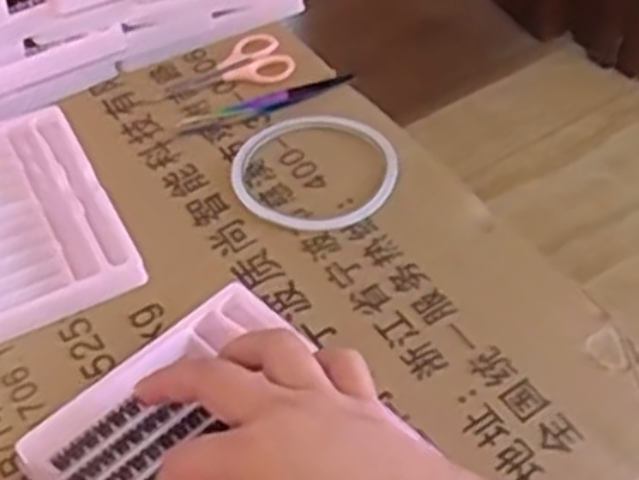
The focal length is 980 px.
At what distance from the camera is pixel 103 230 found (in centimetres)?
53.3

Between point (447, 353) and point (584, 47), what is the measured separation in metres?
1.178

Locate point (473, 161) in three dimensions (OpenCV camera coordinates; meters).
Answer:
(0.224, -0.114, 1.427)

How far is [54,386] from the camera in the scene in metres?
0.481

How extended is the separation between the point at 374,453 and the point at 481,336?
0.141m

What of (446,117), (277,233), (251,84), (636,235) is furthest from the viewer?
(446,117)

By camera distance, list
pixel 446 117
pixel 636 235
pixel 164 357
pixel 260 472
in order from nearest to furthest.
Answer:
pixel 260 472 → pixel 164 357 → pixel 636 235 → pixel 446 117

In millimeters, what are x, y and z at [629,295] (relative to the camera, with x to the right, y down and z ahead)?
(376, 67, 1198)

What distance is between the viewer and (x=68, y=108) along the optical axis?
609 millimetres

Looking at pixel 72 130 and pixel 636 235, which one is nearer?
pixel 72 130

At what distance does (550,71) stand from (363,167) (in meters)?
1.038

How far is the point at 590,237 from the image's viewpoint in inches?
51.95

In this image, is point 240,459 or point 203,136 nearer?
point 240,459

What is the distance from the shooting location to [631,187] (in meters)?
1.289

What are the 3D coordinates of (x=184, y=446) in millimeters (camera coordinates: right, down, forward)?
(-55, 83, 402)

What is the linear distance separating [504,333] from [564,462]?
0.071 meters

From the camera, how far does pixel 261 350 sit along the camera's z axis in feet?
1.422

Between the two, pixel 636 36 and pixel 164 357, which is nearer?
pixel 164 357

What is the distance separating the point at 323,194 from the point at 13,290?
17.6 cm

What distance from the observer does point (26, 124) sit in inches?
23.12

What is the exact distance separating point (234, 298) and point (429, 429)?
0.382 feet

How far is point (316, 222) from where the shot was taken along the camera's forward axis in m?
0.548

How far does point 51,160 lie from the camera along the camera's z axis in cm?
56.9
